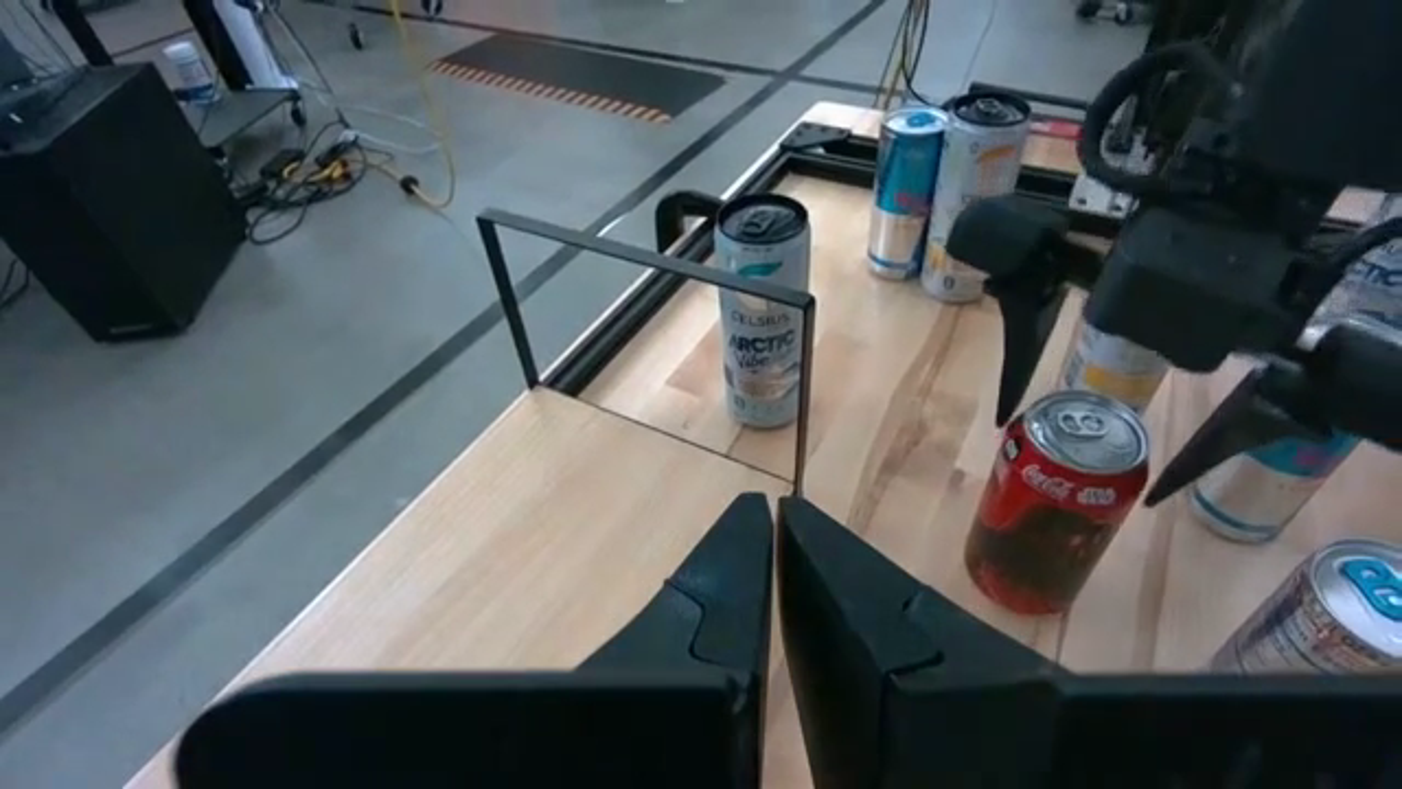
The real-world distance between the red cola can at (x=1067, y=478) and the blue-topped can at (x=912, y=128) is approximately 32.5 centimetres.
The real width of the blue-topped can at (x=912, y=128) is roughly 4.7 centimetres.
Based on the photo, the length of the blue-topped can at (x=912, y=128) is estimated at 13.8 centimetres.
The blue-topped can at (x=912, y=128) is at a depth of 53.4 centimetres.
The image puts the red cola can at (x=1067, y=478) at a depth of 31.6 centimetres.
